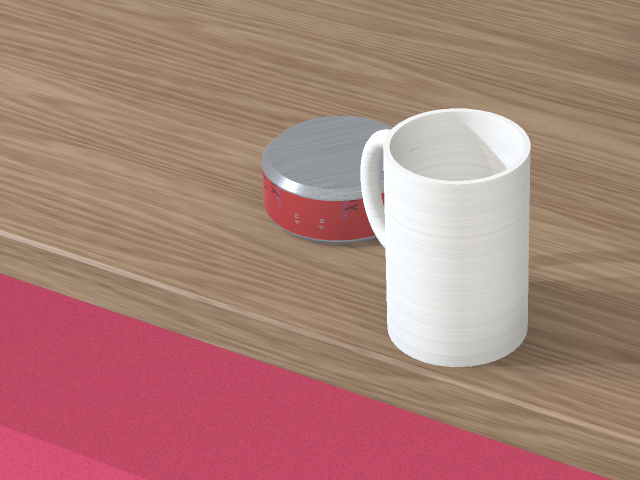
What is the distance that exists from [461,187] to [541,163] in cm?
22.5

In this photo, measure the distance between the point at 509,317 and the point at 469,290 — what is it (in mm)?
33

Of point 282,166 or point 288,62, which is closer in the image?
point 282,166

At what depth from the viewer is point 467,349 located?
47.73 inches

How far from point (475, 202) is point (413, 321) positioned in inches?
3.16

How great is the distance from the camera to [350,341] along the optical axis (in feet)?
4.066

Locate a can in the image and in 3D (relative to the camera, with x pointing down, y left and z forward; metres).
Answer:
[320, 179], at (-0.032, 0.000, 1.304)

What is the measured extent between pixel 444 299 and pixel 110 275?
205mm

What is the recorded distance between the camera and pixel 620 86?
1447mm

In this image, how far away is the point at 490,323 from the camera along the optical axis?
3.961 ft

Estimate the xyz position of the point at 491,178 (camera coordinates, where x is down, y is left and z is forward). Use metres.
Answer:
(-0.029, -0.082, 1.162)

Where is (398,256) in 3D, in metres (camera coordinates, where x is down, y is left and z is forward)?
(0.008, -0.039, 1.201)

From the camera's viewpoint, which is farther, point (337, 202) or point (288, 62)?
point (288, 62)

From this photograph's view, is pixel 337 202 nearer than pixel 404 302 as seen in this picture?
No

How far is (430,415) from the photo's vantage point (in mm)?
1229

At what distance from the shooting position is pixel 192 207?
1351 mm

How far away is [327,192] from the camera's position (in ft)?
4.252

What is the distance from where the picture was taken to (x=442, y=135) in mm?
1223
